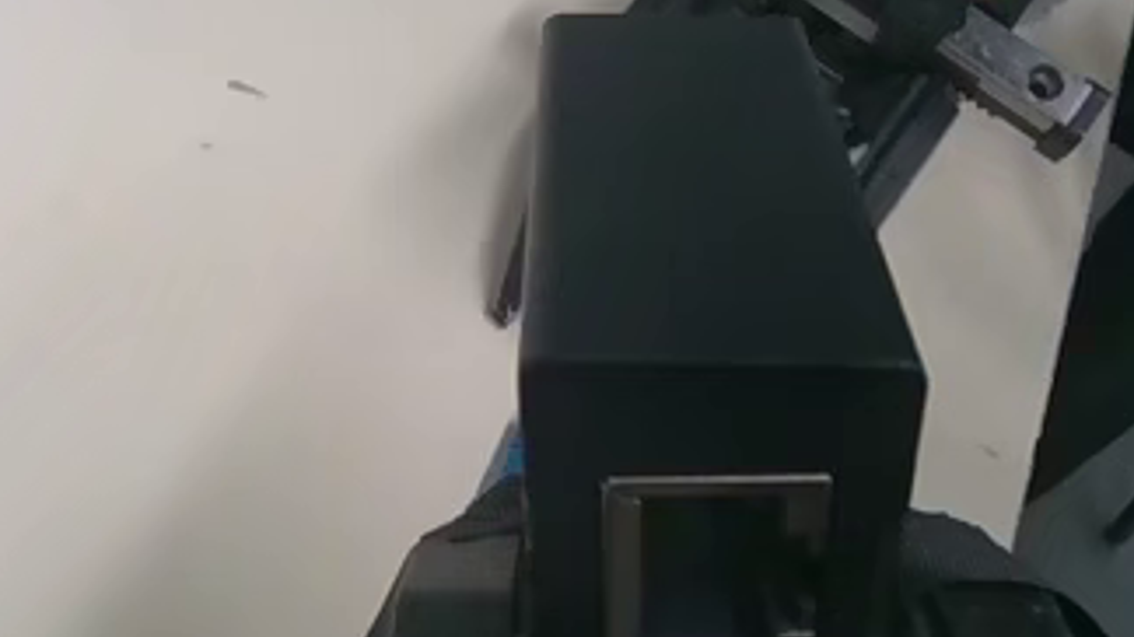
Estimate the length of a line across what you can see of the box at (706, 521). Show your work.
Real span ≈ 2.0 cm
Endpoints: (525, 527), (903, 516)
Span in the image = √((903 − 525)² + (527 − 516)²) = 378 px
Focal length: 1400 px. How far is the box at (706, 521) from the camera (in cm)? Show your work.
Depth = focal length × real span / span in the image = 1400 × 2.0 / 378 = 7.4 cm
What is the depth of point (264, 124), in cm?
24.5
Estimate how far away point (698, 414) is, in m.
0.070
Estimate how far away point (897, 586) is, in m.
0.075
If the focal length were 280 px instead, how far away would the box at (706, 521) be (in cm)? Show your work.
Depth = focal length × real span / span in the image = 280 × 2.0 / 378 = 1.5 cm
